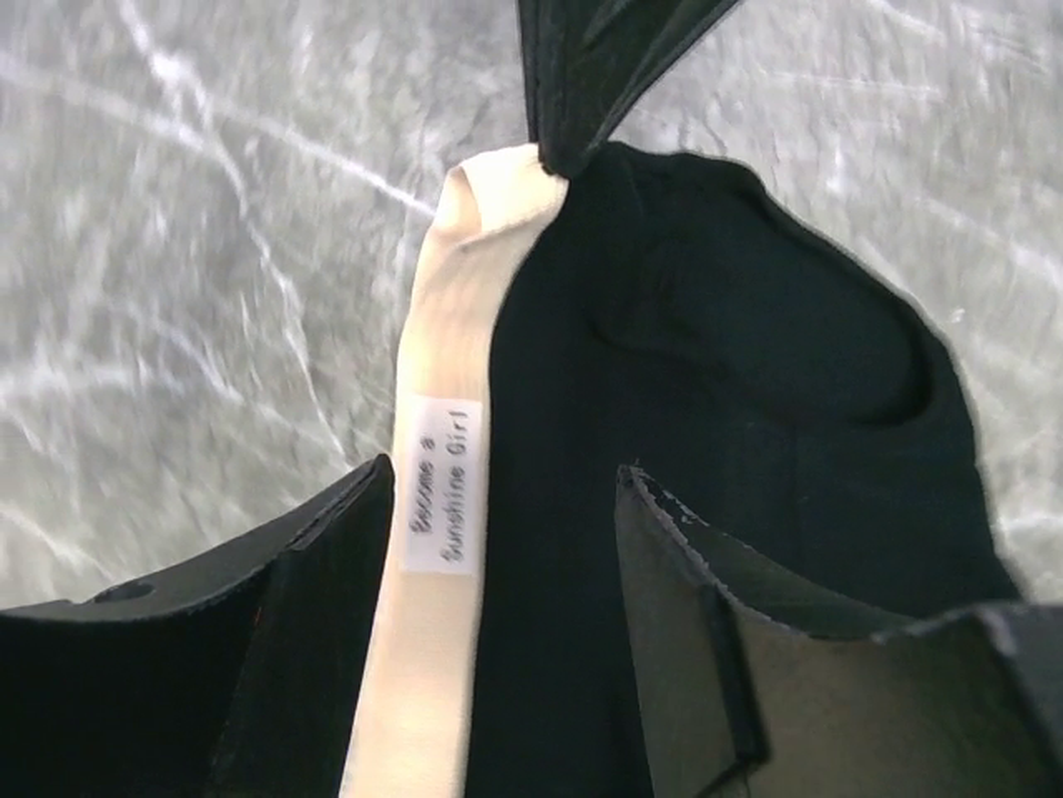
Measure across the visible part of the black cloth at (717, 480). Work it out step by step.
Real size ≈ 19.6 cm
Endpoints: (491, 468), (982, 495)
Size in pixels = √((982 - 491)² + (495 - 468)²) = 492 px
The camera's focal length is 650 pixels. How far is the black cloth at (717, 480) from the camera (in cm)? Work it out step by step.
Distance from the camera = focal length · real size / size in pixels = 650 · 19.6 / 492 = 25.9 cm
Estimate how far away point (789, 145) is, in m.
0.29
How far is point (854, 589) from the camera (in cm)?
24.3
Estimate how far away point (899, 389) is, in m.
0.26
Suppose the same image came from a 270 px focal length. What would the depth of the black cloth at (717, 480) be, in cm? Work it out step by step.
Distance from the camera = focal length · real size / size in pixels = 270 · 19.6 / 492 = 10.8 cm
